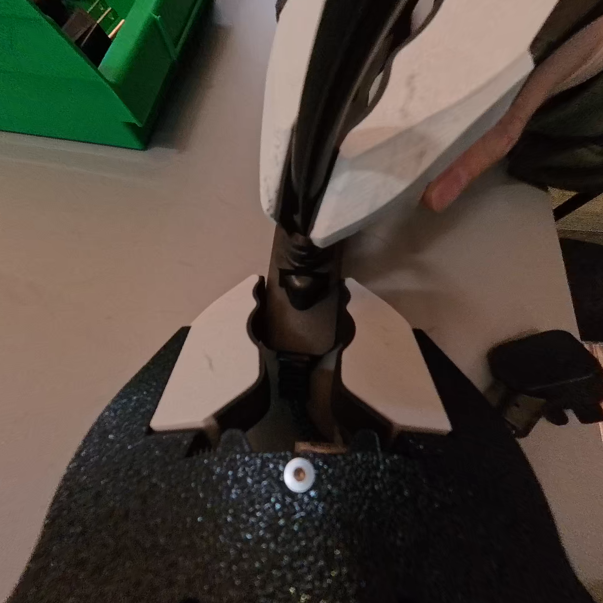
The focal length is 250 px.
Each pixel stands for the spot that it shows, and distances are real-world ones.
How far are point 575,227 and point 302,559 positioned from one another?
1435 millimetres

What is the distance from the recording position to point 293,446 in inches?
5.23

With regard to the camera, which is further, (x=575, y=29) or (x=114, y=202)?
(x=114, y=202)

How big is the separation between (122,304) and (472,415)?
182mm

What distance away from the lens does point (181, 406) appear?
6.5 centimetres

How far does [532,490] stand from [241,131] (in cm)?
23.5

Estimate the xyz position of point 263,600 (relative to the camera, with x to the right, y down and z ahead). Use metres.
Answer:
(-0.005, 0.042, 0.036)

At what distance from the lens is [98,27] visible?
187 mm

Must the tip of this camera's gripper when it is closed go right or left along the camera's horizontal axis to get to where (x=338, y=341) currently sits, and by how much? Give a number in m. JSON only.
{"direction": "right", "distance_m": 0.019}

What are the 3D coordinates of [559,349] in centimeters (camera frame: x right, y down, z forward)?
(12.3, 2.3, 12.1)

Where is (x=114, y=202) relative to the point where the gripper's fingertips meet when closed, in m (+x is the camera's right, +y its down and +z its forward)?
(-0.130, -0.059, 0.033)

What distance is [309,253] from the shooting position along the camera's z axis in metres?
0.092

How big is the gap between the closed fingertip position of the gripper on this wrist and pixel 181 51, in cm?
21.3

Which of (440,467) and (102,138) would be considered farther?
(102,138)

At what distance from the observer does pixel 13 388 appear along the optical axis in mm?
144

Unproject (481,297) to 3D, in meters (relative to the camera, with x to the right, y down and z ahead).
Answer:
(0.108, -0.002, 0.152)

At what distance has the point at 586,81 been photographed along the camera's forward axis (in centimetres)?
10.4

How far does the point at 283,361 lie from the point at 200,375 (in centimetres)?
5.0

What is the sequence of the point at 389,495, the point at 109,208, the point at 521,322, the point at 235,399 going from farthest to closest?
1. the point at 109,208
2. the point at 521,322
3. the point at 235,399
4. the point at 389,495

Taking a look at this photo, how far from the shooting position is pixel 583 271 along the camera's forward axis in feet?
0.654

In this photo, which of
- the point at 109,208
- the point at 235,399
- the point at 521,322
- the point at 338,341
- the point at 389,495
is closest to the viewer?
the point at 389,495

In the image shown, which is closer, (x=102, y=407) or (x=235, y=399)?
(x=235, y=399)

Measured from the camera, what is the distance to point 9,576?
12.0 centimetres

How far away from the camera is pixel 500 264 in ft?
0.516

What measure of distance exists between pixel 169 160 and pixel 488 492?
0.237 metres

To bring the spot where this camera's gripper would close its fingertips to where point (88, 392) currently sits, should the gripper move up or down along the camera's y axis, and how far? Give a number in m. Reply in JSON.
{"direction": "down", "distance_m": 0.062}

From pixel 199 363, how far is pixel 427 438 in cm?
6.5
